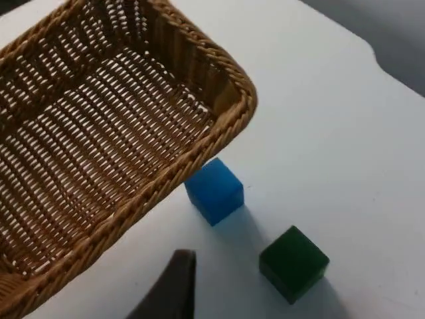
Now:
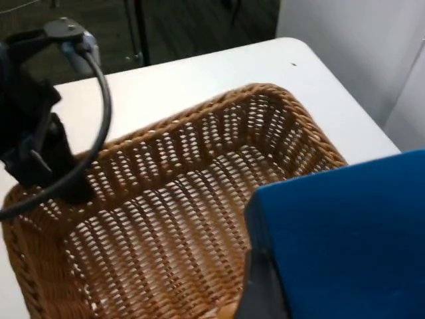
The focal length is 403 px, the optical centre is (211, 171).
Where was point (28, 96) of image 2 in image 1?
out of view
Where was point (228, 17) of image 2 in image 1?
out of view
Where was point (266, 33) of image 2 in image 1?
out of view
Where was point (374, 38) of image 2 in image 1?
out of view
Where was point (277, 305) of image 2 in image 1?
on the gripper
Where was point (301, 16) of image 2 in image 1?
out of view
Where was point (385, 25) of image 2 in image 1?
out of view
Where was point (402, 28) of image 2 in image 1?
out of view
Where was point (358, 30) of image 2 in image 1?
out of view
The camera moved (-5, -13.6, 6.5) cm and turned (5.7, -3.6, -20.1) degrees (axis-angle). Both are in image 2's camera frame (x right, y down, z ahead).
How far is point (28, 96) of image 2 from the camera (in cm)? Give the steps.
In image 1: out of view, so can't triangulate
Estimated depth ≈ 28.9 cm
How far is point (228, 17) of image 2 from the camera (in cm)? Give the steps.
In image 1: out of view, so can't triangulate
Estimated depth ≈ 205.7 cm
